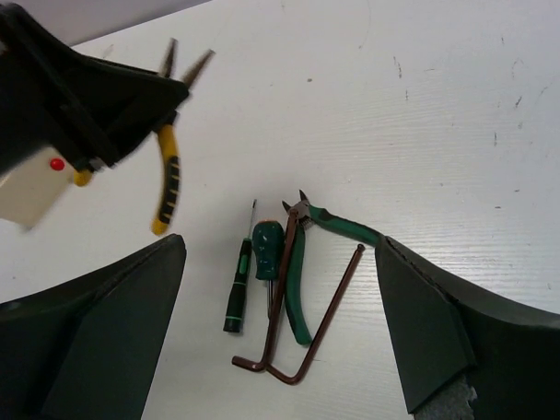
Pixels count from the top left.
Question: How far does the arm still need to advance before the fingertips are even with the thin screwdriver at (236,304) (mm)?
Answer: 69

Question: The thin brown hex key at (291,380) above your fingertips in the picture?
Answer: no

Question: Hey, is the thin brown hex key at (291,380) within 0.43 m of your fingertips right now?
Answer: yes

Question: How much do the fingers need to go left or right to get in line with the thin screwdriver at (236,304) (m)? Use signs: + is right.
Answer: -0.053

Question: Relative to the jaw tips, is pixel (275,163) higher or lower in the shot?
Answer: higher

